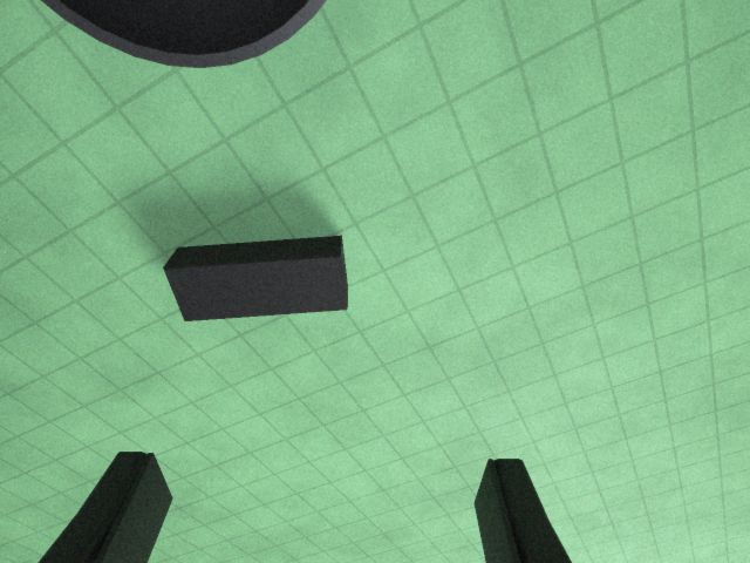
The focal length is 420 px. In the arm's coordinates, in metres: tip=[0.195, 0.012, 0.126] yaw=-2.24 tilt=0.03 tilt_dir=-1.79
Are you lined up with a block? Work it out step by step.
Block: at (259, 278)
Spot straight below the gripper: (335, 312)
Offset right in the picture ≈ -0.029 m
Offset up in the picture ≈ 0.030 m
Picture right, in the arm's axes = (cos(yaw), sin(yaw)) = (cos(-2.24), sin(-2.24)) = (-0.620, -0.784)
Picture up, in the arm's axes = (-sin(yaw), cos(yaw)) = (0.784, -0.620)
Move = offset right · picture right + offset up · picture up = -0.029 · (-0.620, -0.784) + 0.030 · (0.784, -0.620) = (0.041, 0.004) m
New position = tip + move = (0.195, 0.012) + (0.041, 0.004) = (0.236, 0.016) m
Length of the move = √(0.041² + 0.004²) = 0.041 m
Lined up (within 0.02 m)? 0.041 ≥ 0.02, so no
